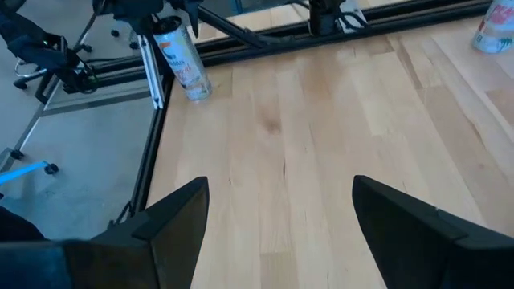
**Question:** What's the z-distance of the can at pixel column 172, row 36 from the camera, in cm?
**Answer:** Close to 43.0 cm.

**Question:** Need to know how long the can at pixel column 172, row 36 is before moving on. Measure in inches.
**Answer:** I'd say 6.3 in.

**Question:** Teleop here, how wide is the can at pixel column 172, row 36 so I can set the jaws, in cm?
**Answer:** Maybe 5.5 cm.

